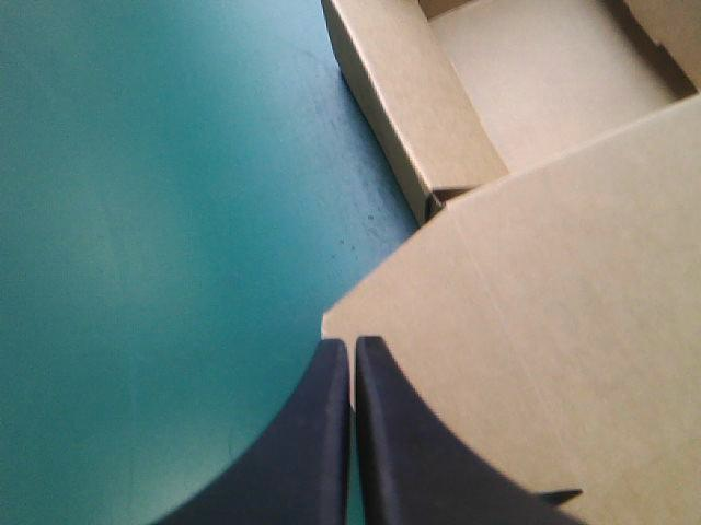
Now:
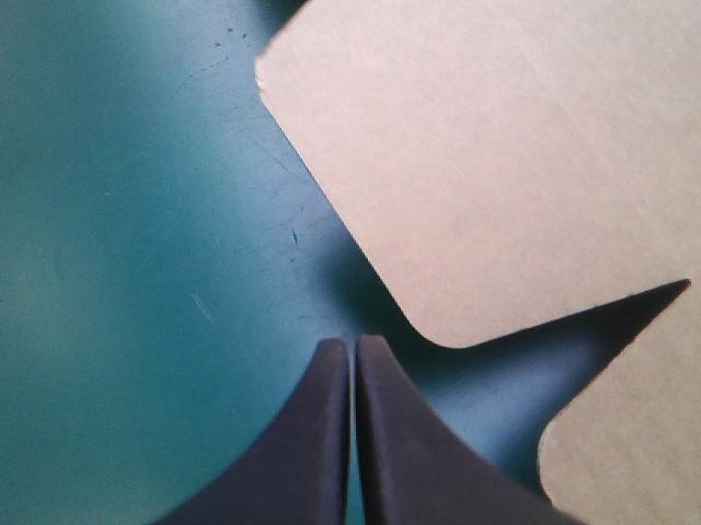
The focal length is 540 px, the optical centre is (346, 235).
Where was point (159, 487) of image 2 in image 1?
out of view
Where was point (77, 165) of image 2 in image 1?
[233, 370]
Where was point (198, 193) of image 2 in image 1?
hidden
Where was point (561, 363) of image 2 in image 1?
out of view
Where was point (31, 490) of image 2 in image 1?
out of view
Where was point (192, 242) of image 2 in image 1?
hidden
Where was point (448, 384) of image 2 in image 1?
out of view
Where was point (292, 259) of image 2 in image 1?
hidden
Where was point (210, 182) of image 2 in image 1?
hidden
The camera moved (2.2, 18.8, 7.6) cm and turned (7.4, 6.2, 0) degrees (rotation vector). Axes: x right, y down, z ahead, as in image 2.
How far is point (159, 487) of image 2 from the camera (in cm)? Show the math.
In image 1: out of view, so can't triangulate
Estimated depth: about 22.6 cm
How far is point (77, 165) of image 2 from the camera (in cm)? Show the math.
In image 1: (233, 370)
Lens distortion: small
Corrected for the turn = (233, 370) rotated by (-7.4, -6.2, 0) degrees = (164, 452)
Disparity in y = 452 - 165 = 287 px
Pixels from centre = 452 - 235 = 217 px
Depth = (focal length * move down - pixels from centre * move ahead) / disparity = (540 * 18.8 - 217 * 7.6) / 287 = (10152 - 1649.2) / 287 = 8502.8 / 287 = 29.6 cm
